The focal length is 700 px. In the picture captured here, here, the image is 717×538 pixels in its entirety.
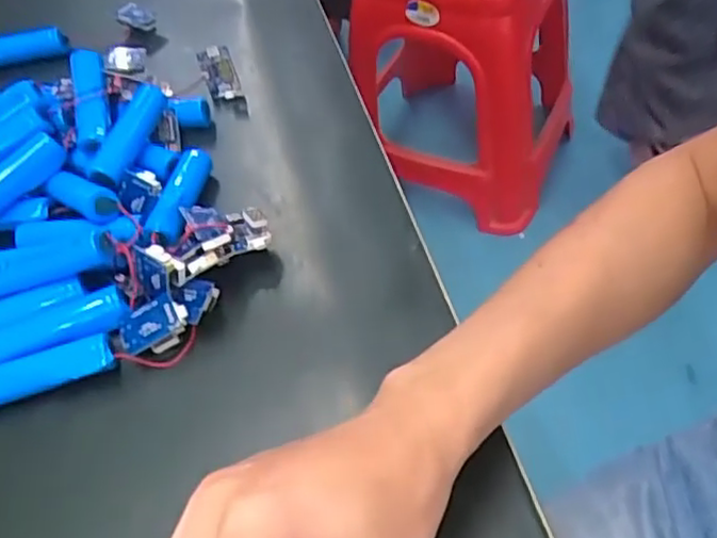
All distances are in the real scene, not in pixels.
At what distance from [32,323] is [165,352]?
0.065 m

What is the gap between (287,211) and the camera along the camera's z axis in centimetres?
41.2

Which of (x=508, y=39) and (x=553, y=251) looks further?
(x=508, y=39)

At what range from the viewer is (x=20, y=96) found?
43.0 cm

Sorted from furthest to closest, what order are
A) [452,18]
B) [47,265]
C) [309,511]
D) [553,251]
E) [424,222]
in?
[424,222] → [452,18] → [47,265] → [553,251] → [309,511]

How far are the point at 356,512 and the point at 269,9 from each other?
1.407 feet

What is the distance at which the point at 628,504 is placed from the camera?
40.7cm

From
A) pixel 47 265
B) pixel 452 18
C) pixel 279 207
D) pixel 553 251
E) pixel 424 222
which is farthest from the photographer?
pixel 424 222

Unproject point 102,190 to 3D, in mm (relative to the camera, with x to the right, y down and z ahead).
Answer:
(-133, -42, 393)

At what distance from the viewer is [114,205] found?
15.62 inches

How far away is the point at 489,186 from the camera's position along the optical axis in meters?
1.242

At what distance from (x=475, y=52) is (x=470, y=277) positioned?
39.7cm

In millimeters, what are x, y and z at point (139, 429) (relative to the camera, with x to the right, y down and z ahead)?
(-101, 76, 348)

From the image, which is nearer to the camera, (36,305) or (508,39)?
(36,305)

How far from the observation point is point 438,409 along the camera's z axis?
26.4 centimetres

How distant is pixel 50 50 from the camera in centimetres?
51.3

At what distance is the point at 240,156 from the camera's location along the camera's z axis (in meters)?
0.452

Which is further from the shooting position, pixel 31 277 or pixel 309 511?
pixel 31 277

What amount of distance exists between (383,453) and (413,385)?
0.044 metres

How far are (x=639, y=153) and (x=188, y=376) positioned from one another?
97.3 cm

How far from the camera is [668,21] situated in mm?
1009

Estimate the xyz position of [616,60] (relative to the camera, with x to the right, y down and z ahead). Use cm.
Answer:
(41.0, -33.3, 105.5)

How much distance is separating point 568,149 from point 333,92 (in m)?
0.870
